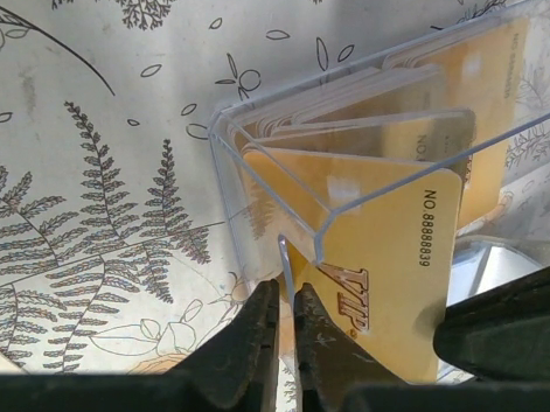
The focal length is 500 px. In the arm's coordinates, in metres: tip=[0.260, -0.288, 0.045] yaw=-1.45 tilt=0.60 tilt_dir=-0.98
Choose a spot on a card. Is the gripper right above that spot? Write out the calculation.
Card: pixel (377, 278)
Spot straight below the gripper: (232, 232)
Error right in the picture: about 0.019 m
Error up in the picture: about 0.012 m (measured parallel to the ground, though from here the point appears below the landing spot)
Picture right, in the arm's axes = (cos(yaw), sin(yaw)) = (cos(-1.45), sin(-1.45)) = (0.121, -0.993)
Picture up, in the arm's axes = (-sin(yaw), cos(yaw)) = (0.993, 0.121)
Move = error right * picture right + error up * picture up = 0.019 * (0.121, -0.993) + 0.012 * (0.993, 0.121) = (0.014, -0.017) m
Goal = tip + move = (0.260, -0.288) + (0.014, -0.017) = (0.274, -0.305) m
Length of the move = sqrt(0.014^2 + (-0.017)^2) = 0.022 m
Lined up (within 0.02 m)? 0.022 >= 0.02, so no
